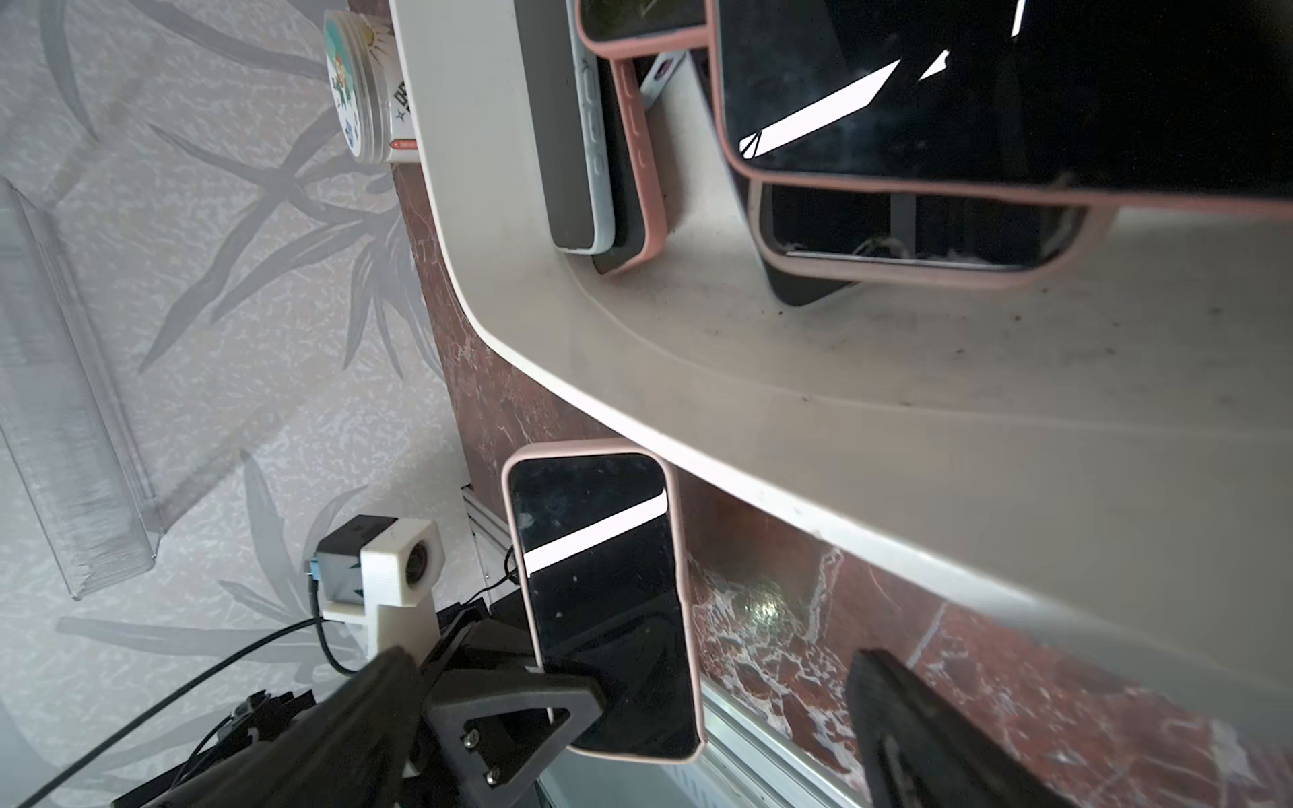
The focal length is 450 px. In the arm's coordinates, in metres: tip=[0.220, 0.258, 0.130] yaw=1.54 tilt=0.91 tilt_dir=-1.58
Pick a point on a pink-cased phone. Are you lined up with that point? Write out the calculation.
Pink-cased phone: at (559, 450)
Spot straight below the gripper: (905, 459)
Offset right in the image ≈ -0.096 m
Offset up in the image ≈ -0.013 m
Image right, in the arm's axes = (cos(yaw), sin(yaw)) = (cos(1.54), sin(1.54)) = (0.031, 1.000)
Image up, in the arm's axes = (-sin(yaw), cos(yaw)) = (-1.000, 0.031)
Move = offset right × image right + offset up × image up = -0.096 × (0.031, 1.000) + (-0.013) × (-1.000, 0.031) = (0.010, -0.096) m
Target = tip + move = (0.220, 0.258) + (0.010, -0.096) = (0.230, 0.162) m
Distance to move = √(0.010² + (-0.096)²) = 0.097 m
Lined up (within 0.02 m)? 0.097 ≥ 0.02, so no
